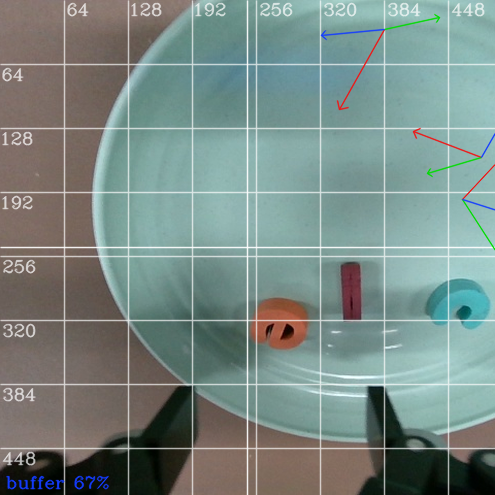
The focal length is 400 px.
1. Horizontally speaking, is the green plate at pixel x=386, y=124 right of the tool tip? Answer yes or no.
Yes.
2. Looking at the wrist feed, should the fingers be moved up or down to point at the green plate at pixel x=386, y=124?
Up.
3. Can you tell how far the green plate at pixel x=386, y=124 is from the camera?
0.14 metres.
